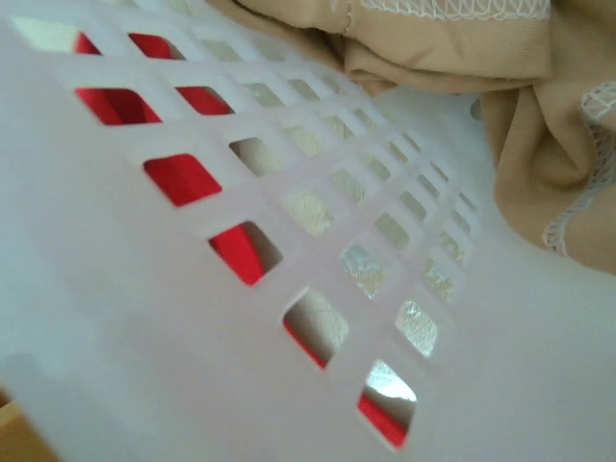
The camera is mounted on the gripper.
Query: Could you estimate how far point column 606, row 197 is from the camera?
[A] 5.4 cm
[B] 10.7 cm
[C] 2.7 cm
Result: [B] 10.7 cm
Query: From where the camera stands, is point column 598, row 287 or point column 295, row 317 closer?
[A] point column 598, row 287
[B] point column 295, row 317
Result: [A] point column 598, row 287
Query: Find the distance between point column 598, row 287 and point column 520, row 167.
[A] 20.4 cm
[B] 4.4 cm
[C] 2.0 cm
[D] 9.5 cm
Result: [B] 4.4 cm
